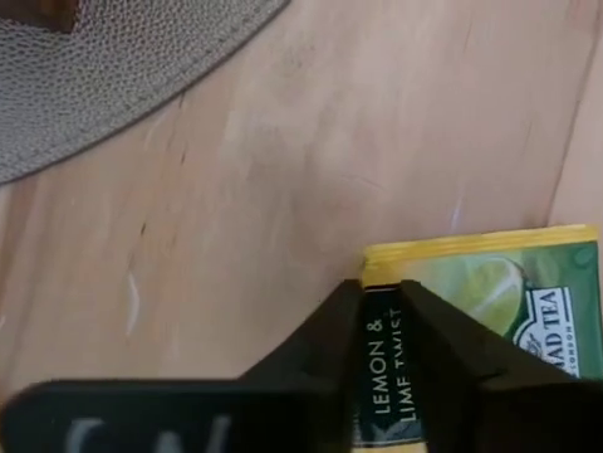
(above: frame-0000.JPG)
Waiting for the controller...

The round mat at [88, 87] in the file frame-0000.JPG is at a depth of 9.7 cm.
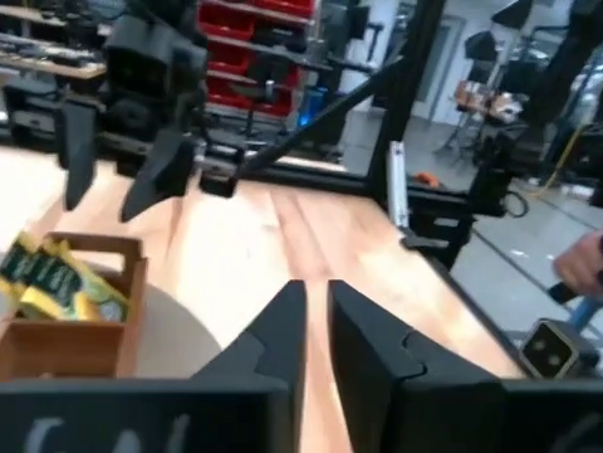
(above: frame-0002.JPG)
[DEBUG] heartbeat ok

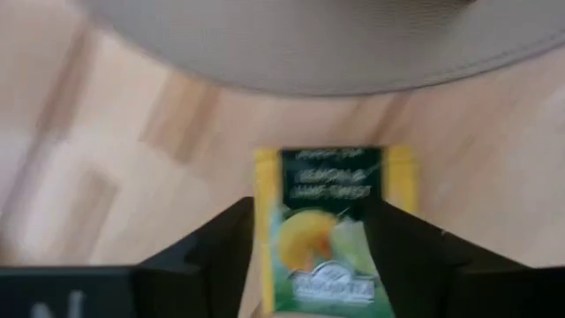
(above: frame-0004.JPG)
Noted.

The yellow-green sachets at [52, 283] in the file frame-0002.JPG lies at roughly 25.2 cm from the camera.
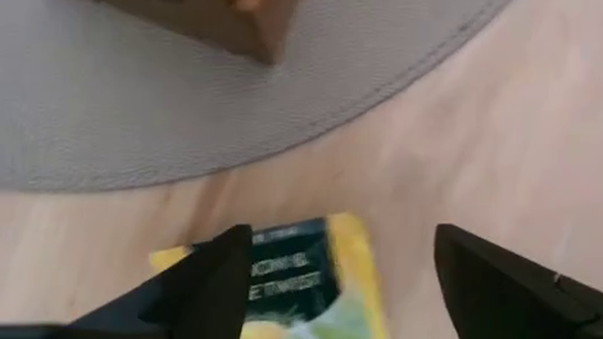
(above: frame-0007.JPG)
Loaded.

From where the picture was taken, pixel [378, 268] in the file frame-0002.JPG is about 50.2 cm away.
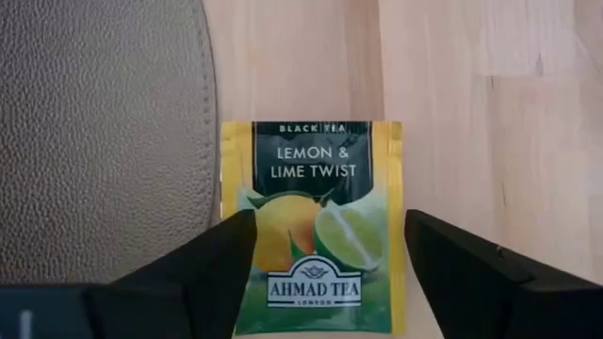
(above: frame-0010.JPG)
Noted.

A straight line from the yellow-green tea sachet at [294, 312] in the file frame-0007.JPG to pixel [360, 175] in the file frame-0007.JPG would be 4.6 cm long.
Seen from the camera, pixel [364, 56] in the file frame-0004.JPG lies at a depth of 11.1 cm.
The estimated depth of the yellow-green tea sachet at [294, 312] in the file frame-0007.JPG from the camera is 12.4 cm.
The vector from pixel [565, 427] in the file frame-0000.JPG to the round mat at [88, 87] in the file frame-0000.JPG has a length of 10.7 cm.
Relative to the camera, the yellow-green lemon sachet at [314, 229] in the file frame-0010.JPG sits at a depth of 10.3 cm.
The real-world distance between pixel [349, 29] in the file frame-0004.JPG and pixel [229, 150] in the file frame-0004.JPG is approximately 7.0 cm.
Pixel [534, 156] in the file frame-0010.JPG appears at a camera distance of 11.9 cm.
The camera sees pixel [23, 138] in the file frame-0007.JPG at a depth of 12.8 cm.
